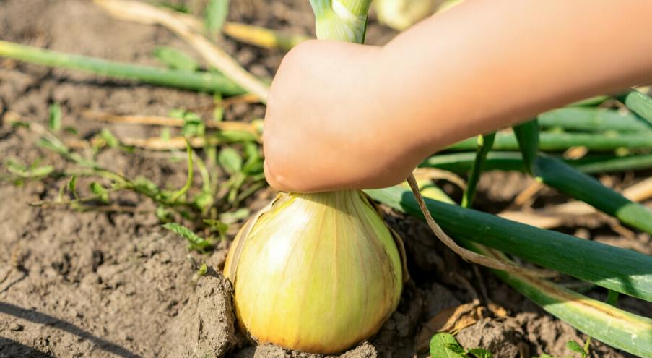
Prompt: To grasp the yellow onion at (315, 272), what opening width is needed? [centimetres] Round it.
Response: 8

